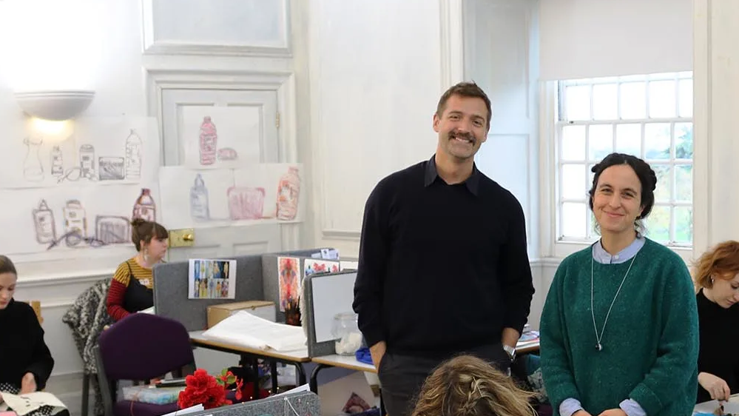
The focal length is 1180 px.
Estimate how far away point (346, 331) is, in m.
5.297
